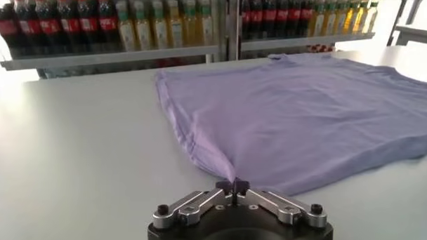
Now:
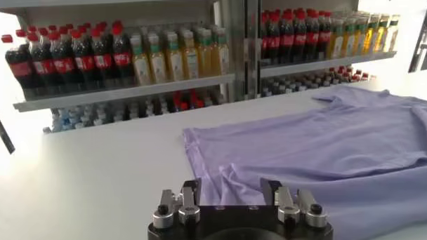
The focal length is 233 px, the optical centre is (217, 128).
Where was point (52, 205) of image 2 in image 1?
[38, 126]
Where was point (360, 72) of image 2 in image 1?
[340, 52]
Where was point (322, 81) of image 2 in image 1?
hidden
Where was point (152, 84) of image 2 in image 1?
[137, 51]
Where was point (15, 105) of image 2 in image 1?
[1, 63]
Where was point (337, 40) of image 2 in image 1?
[318, 18]
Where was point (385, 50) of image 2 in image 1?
[364, 30]
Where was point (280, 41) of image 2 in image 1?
[263, 15]
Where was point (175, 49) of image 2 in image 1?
[160, 17]
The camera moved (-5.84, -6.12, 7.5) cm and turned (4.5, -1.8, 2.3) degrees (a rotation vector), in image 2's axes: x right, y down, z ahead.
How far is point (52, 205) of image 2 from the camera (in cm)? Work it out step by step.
Same point in image 1: (38, 126)
Lens distortion: small
With the camera's turn undone = (38, 126) rotated by (-4.5, 1.8, -2.3) degrees = (49, 151)
Parallax in y = 151 − 205 = -54 px
Pixels from centre = 151 − 128 = 23 px
Depth = (focal length × move down − pixels from centre × move ahead) / parallax = (233 × (-6.12) − 23 × 7.5) / (-54) = (-1425.96 − 172.5) / (-54) = -1598.46 / (-54) = 29.6 cm
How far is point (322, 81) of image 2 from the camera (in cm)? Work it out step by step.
Same point in image 1: hidden, so can't triangulate
Depth ≈ 140.1 cm
